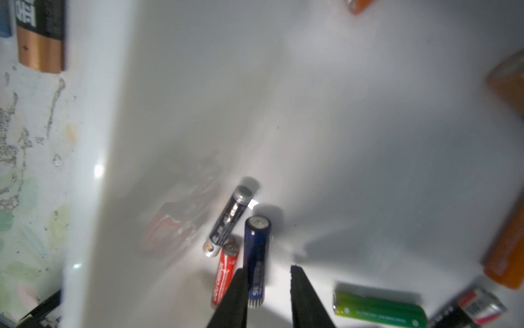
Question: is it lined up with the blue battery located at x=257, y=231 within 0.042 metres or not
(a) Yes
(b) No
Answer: a

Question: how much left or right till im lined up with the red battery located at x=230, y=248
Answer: 1.9 centimetres left

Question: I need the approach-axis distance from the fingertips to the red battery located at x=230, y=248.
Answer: 1.1 centimetres

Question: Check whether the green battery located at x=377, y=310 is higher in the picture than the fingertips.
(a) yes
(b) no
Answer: b

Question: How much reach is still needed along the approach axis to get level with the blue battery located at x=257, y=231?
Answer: 0.7 centimetres

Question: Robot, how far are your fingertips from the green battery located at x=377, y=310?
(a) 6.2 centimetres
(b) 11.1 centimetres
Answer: a

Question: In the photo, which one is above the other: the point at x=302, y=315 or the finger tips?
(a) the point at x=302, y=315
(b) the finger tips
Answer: b

